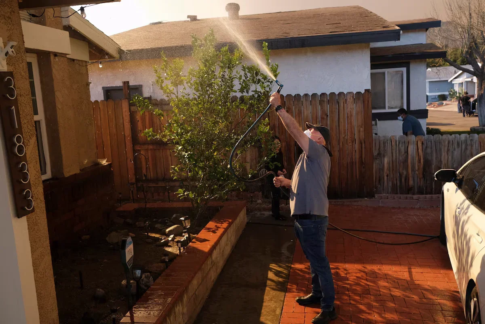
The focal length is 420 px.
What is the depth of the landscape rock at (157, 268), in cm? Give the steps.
Edges: (146, 267), (165, 268)
True size ≈ 24.6 cm
Size in the image = √((165 − 146)² + (268 − 267)²) = 19 px
Distance = focal length × true size ÷ size in the image = 420 × 24.6 ÷ 19 = 543.8 cm
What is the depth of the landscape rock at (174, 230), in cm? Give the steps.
Edges: (165, 230), (183, 230)
True size ≈ 27.9 cm
Size in the image = 183 − 165 = 18 px
Distance = focal length × true size ÷ size in the image = 420 × 27.9 ÷ 18 = 651.0 cm
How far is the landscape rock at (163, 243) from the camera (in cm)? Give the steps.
Edges: (155, 245), (170, 241)
True size ≈ 22.5 cm
Size in the image = √((170 − 155)² + (245 − 241)²) = 16 px
Distance = focal length × true size ÷ size in the image = 420 × 22.5 ÷ 16 = 590.6 cm
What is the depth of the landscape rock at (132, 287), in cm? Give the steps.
Edges: (121, 287), (136, 287)
True size ≈ 16.2 cm
Size in the image = 136 − 121 = 15 px
Distance = focal length × true size ÷ size in the image = 420 × 16.2 ÷ 15 = 453.6 cm
